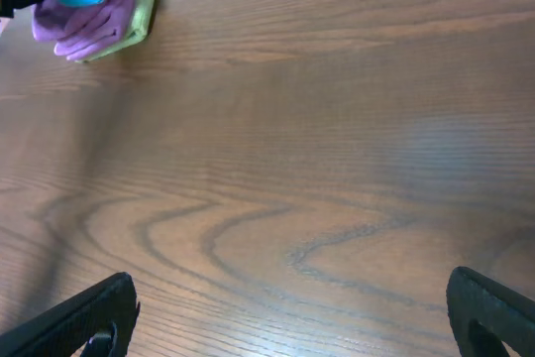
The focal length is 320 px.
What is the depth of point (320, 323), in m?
0.251
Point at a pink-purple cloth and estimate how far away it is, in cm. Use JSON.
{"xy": [85, 29], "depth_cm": 50.4}
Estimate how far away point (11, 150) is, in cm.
55.3
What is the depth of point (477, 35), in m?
0.288
